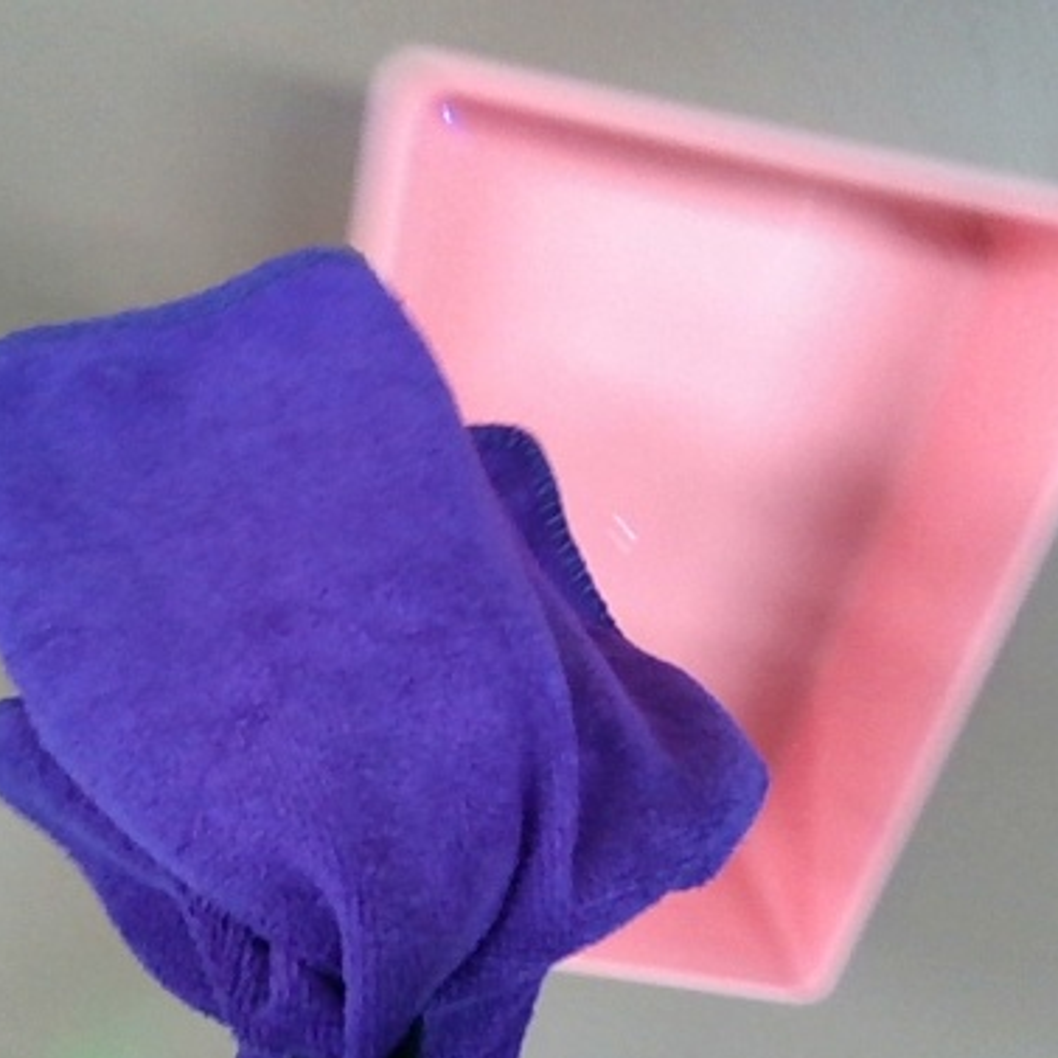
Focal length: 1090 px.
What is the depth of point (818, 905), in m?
0.479
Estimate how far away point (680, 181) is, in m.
0.408
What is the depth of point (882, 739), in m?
0.448
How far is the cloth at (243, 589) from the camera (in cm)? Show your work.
Real span ≈ 12.8 cm
Edges: (44, 328), (540, 977)
Span in pixels = √((540 - 44)² + (977 - 328)²) = 817 px
Depth = focal length · real span / span in pixels = 1090 · 12.8 / 817 = 17.1 cm
